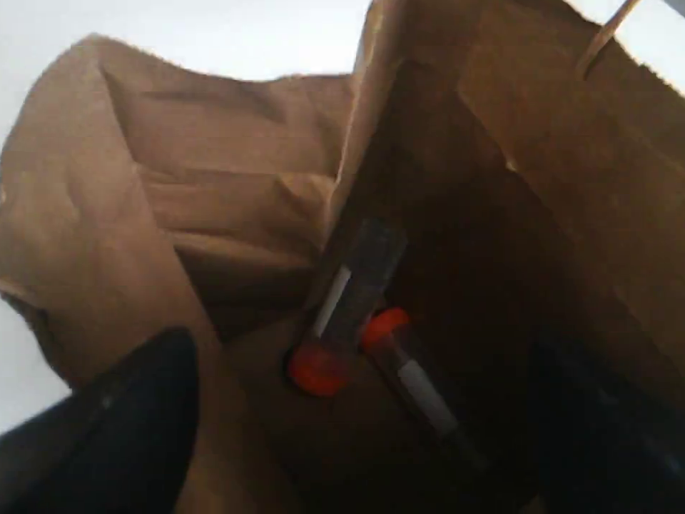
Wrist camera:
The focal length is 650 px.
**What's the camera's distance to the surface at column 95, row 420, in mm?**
84

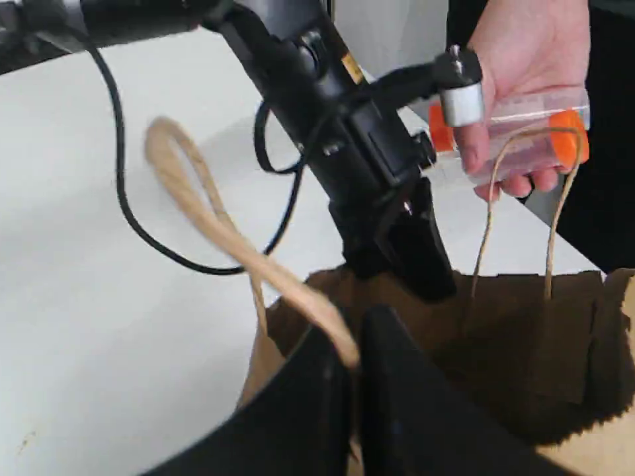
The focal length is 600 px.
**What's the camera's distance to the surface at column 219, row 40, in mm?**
916

